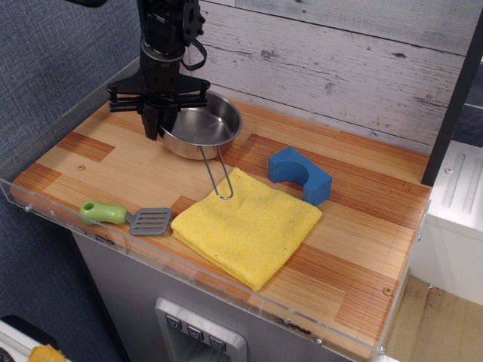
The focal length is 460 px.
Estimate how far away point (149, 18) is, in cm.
39.6
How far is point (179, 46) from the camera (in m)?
0.42
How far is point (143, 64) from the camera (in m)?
0.45
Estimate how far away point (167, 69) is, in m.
0.43
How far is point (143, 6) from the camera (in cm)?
39.4
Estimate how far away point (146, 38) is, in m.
0.43
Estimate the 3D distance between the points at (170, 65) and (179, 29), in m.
0.04
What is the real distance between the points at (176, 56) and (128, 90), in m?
0.06
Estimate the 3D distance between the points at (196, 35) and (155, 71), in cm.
5.1
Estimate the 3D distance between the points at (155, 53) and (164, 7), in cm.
4.0
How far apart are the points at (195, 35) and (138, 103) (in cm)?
9.2
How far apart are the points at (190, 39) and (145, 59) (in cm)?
5.4
